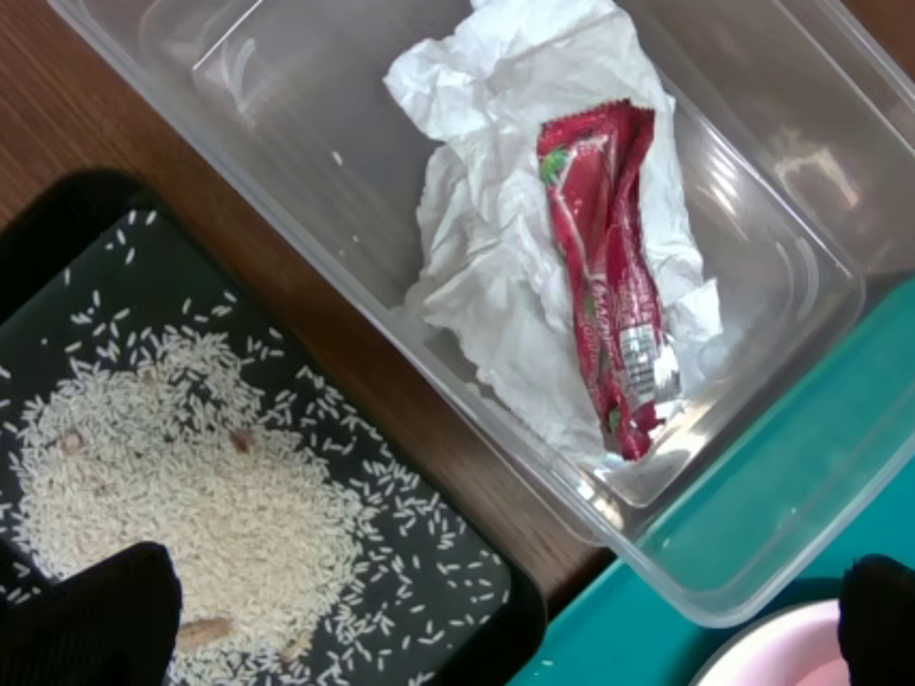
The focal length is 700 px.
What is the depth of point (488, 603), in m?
0.33
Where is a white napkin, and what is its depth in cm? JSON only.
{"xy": [541, 58], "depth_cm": 28.9}
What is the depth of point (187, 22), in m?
0.30
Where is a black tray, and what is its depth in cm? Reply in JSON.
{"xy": [99, 227], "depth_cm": 30.2}
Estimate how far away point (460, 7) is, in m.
0.32
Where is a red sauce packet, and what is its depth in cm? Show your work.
Position in the image: (593, 144)
Endpoints: (593, 110), (623, 455)
Span in the image = sqrt((623 - 593)^2 + (455 - 110)^2) = 346 px
Actual span ≈ 13.5 cm
Depth = focal length * actual span / span in the image = 700 * 13.5 / 346 = 27.3 cm
